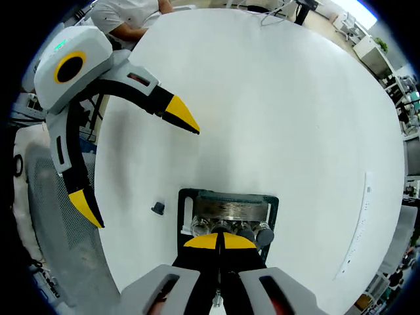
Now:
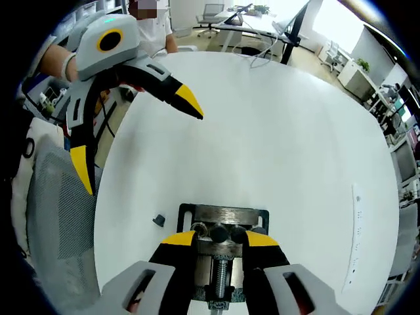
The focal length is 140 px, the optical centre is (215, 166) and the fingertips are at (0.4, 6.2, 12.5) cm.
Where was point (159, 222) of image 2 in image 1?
[157, 210]
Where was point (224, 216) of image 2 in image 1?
[229, 212]
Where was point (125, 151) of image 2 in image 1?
[117, 135]
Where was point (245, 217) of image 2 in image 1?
[252, 213]
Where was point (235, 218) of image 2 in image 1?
[241, 214]
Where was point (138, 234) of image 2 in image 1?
[138, 223]
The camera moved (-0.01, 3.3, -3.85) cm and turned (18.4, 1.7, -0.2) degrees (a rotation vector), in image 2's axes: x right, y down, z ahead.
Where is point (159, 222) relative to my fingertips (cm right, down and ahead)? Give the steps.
Match in image 1: (157, 210)
Lens distortion: large, but it has little effect on this depth
Without the rotation = (157, 210) rotated by (-18.4, -1.7, 0.2) degrees = (141, 268)
Disparity in y = 268 - 222 = 46 px
Pixels from centre = 268 - 166 = 102 px
Depth = (focal length * move down - pixels from centre * move ahead) / disparity = (140 * 3.3 - 102 * (-3.85)) / 46 = (462 - (-392.7)) / 46 = 854.7 / 46 = 18.6 cm
Right of the camera: about -8.6 cm
Down from the camera: about 8.5 cm
Offset = (right, down, depth) - fingertips = (-8.6, 8.5, 18.6) - (0.4, 6.2, 12.5) = (-9.0, 2.3, 6.1) cm
Is that point where the fingertips would close? no
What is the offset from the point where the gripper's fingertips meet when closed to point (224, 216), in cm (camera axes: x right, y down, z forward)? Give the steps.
Match in image 1: (229, 212)
Lens distortion: small
Without the rotation = (229, 212) rotated by (-18.4, -1.7, 0.2) degrees = (227, 270)
Disparity in y = 270 - 216 = 54 px
Pixels from centre = 270 - 166 = 104 px
Depth = (focal length * move down - pixels from centre * move ahead) / disparity = (140 * 3.3 - 104 * (-3.85)) / 54 = (462 - (-400.4)) / 54 = 862.4 / 54 = 16.0 cm
Right of the camera: about 1.1 cm
Down from the camera: about 6.1 cm
Offset = (right, down, depth) - fingertips = (1.1, 6.1, 16.0) - (0.4, 6.2, 12.5) = (0.7, -0.1, 3.5) cm
Is that point where the fingertips would close? no
